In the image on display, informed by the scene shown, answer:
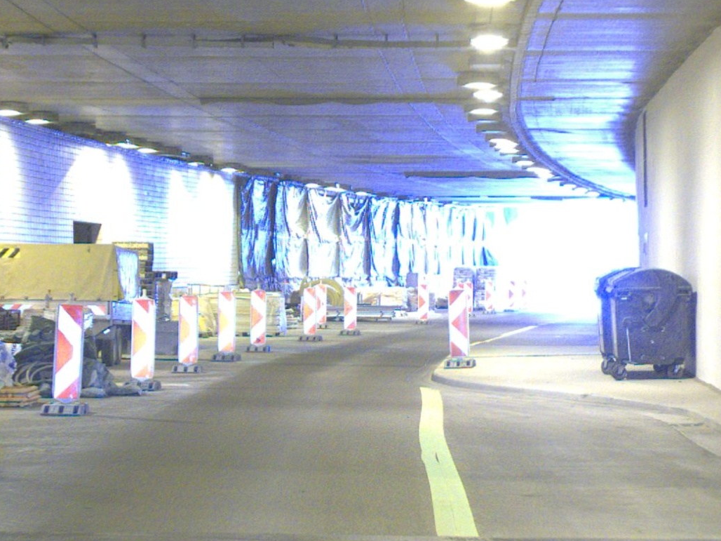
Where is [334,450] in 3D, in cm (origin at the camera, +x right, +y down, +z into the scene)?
(-22, 157, 2109)

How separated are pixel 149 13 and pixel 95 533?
13685 mm

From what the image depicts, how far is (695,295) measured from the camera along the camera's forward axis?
31.5 m

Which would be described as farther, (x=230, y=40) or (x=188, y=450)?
(x=230, y=40)

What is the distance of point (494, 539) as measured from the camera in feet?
46.1

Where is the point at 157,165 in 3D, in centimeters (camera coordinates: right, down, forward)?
(-484, -249, 5709)

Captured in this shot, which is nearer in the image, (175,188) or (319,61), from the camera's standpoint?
(319,61)

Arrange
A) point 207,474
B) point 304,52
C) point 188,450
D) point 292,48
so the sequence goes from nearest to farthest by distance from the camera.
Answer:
point 207,474 → point 188,450 → point 292,48 → point 304,52

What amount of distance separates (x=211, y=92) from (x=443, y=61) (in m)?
7.00

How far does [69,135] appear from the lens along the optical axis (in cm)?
4809

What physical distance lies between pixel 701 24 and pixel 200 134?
24.6 meters

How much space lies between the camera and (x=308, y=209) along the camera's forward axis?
3032 inches

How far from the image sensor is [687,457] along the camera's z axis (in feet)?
68.4

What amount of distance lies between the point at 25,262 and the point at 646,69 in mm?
10144

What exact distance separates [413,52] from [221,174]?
108ft

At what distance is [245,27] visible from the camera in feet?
94.5

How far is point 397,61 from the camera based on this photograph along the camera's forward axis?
3334 cm

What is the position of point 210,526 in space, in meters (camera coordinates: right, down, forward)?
(-0.91, 1.54, 14.53)

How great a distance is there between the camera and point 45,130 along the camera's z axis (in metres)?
46.1

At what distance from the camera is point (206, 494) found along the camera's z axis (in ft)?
54.7

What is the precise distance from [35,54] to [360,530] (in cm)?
1946

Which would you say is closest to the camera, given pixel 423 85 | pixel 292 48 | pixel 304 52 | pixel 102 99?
pixel 292 48

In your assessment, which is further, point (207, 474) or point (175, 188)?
point (175, 188)
